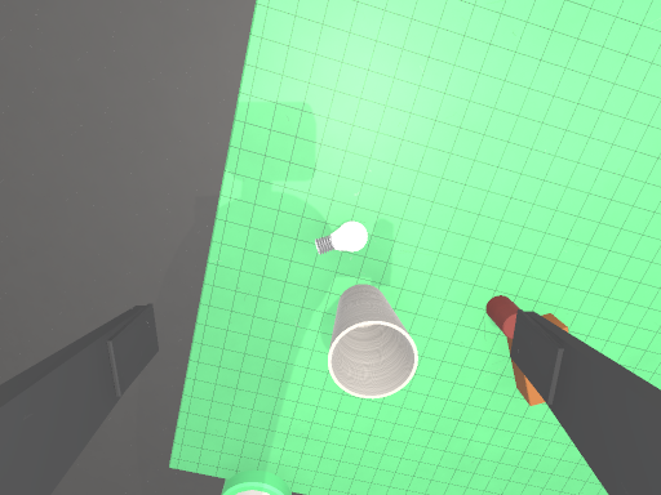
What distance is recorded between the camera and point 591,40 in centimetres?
33.3

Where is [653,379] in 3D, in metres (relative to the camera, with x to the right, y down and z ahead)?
(0.377, 0.154, 0.441)

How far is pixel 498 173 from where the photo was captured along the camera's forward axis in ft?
1.21

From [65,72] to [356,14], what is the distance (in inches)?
38.60

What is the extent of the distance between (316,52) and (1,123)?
109.8cm

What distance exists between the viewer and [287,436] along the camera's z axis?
0.46 m

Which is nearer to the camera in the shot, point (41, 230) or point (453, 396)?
point (453, 396)

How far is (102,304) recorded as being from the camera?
3.816 ft

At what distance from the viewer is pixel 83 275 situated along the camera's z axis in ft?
3.72

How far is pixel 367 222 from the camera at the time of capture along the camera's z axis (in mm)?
381

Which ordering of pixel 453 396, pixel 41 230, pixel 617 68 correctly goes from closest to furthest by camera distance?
pixel 617 68, pixel 453 396, pixel 41 230

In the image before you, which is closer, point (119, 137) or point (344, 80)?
point (344, 80)

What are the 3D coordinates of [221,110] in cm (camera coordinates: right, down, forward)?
(-28.7, -36.2, 99.6)

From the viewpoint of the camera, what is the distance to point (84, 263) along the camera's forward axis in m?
1.12

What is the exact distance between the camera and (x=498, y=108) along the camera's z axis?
0.35 metres

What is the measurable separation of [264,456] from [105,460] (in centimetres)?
124.1

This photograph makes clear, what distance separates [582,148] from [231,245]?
0.35 metres
